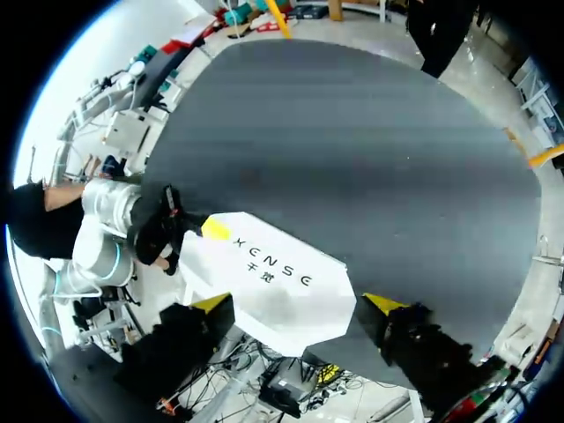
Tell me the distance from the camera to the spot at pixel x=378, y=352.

27.8 centimeters

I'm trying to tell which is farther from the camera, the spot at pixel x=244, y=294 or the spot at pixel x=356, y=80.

the spot at pixel x=356, y=80

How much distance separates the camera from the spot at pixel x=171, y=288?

147.8 centimeters

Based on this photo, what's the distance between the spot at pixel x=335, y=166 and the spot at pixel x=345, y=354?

36.6 centimeters

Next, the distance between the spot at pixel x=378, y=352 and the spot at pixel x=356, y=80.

57.6 centimeters

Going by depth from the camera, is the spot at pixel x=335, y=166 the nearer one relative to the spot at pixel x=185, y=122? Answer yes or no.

yes

